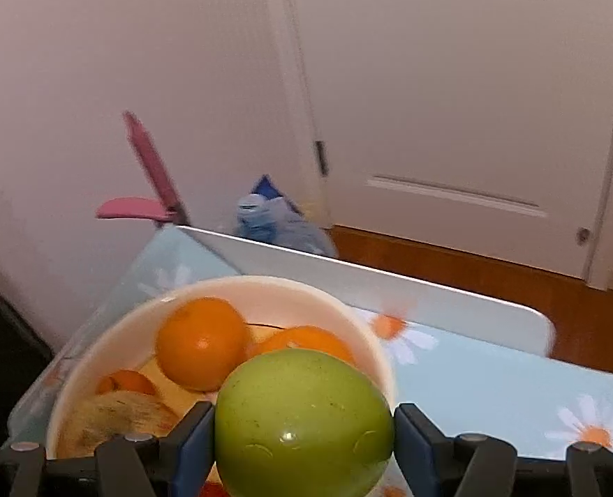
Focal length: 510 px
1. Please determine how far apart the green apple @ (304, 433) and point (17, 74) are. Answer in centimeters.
About 78.9 centimeters.
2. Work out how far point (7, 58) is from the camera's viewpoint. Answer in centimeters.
About 66.2 centimeters.
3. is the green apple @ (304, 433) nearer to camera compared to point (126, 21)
Yes.
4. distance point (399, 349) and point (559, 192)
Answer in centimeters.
About 104.5 centimeters.
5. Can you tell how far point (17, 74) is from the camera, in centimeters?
About 68.6 centimeters.
